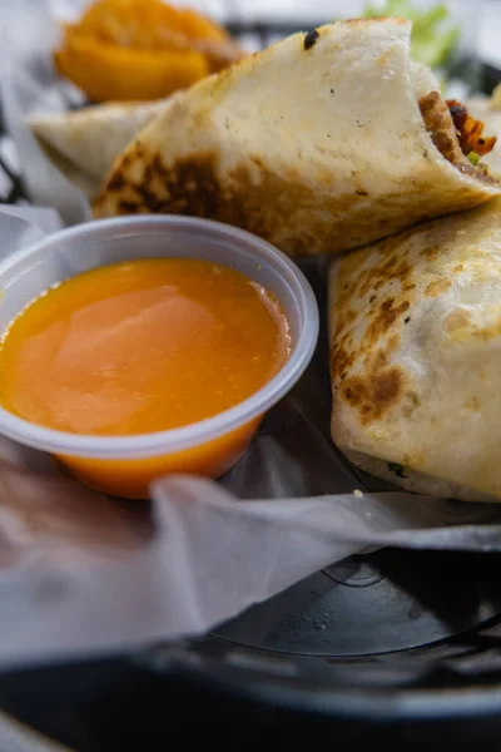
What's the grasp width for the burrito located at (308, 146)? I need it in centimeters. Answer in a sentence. It's about 5.1 centimeters across.
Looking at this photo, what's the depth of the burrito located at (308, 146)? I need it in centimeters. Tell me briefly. Close to 25.8 centimeters.
